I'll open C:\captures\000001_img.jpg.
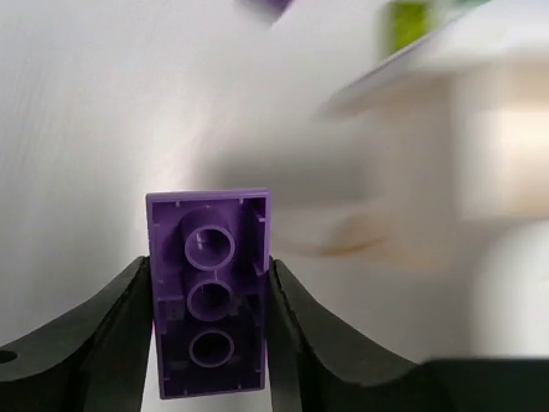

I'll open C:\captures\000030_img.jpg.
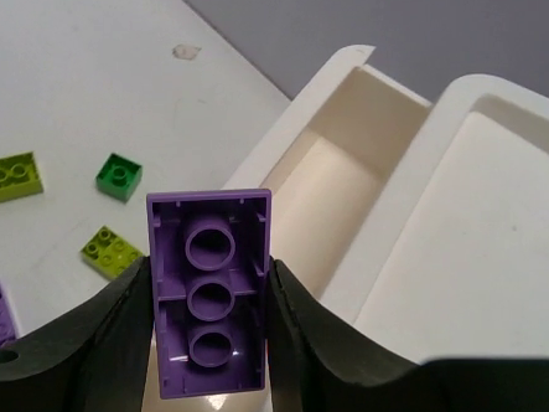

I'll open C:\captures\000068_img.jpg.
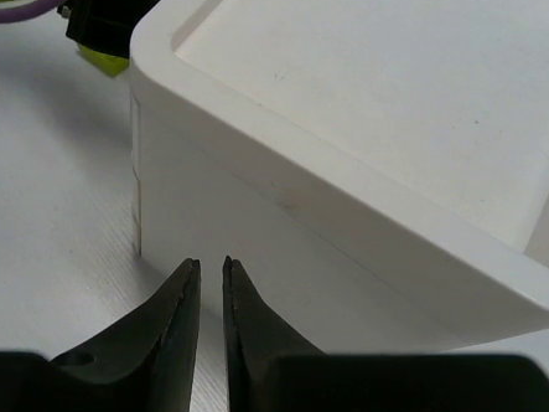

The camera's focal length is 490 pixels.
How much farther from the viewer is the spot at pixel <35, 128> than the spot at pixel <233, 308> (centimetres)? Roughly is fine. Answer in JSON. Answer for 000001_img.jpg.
{"value_cm": 19}

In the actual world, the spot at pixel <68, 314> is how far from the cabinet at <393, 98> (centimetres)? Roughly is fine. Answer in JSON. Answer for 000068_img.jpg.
{"value_cm": 29}

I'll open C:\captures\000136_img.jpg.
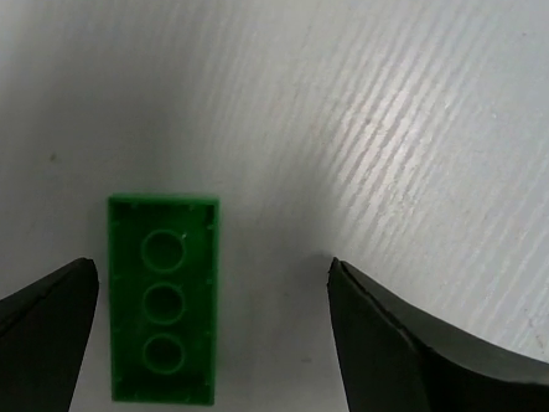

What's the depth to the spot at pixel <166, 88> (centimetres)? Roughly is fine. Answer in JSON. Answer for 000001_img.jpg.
{"value_cm": 36}

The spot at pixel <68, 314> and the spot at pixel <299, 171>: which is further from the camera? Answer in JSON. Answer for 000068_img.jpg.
{"value": "spot at pixel <68, 314>"}

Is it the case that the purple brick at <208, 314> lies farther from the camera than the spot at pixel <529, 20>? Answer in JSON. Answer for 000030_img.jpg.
{"value": false}

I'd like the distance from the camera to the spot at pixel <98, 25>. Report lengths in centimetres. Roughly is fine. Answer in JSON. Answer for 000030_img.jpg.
{"value_cm": 53}

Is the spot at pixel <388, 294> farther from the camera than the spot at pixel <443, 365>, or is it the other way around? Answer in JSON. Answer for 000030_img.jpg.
{"value": "spot at pixel <388, 294>"}

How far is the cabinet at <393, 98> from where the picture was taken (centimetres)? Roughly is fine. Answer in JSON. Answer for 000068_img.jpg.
{"value_cm": 22}

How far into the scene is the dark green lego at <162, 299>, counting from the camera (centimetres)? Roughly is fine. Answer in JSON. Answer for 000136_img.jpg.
{"value_cm": 14}

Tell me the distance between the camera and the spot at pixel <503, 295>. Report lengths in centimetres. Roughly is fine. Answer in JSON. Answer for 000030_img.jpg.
{"value_cm": 21}

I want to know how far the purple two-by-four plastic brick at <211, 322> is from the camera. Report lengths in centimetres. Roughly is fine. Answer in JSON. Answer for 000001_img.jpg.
{"value_cm": 14}

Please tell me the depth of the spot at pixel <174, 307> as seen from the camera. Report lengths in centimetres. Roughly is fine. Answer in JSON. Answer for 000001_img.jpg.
{"value_cm": 14}

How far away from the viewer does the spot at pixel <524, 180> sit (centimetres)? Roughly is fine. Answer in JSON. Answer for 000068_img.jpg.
{"value_cm": 22}

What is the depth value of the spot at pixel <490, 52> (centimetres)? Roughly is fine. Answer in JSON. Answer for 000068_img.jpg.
{"value_cm": 24}

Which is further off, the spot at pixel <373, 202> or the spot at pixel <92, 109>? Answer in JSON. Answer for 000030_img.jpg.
{"value": "spot at pixel <92, 109>"}

